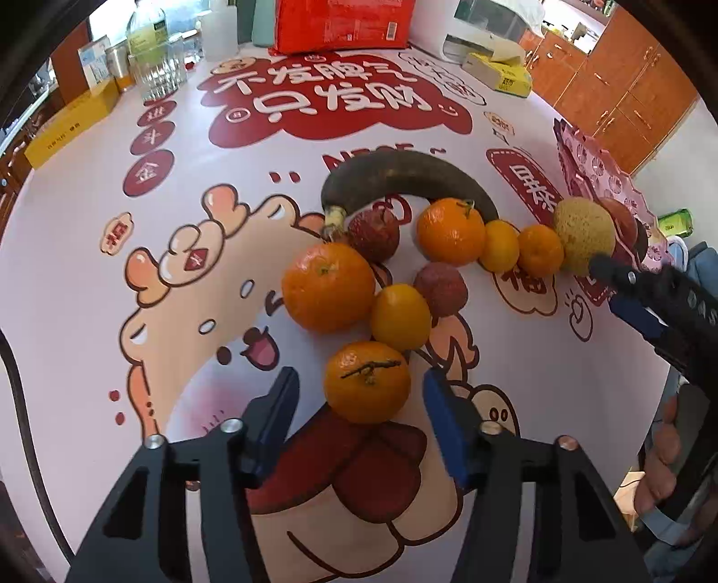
**Would a student be correct in claiming the camera is closer to the small orange at column 367, row 381 than to the dark banana?**
yes

**If the dark banana and the small orange at column 367, row 381 were lined up directly in front of the lens without changing how far each is from it, which would stay fully visible, the small orange at column 367, row 381 or the dark banana?**
the small orange

**If the image were rotated a full 360 degrees, which side would the yellow pear be on, right or left?**
right

**If something were placed exactly halfway between the yellow pear and the dark banana, would it appear to the right of the yellow pear?**
no

**With image rows numbered from the top starting at zero, is the row number of the dark banana smaller than that of the small orange at column 367, row 381?**
yes

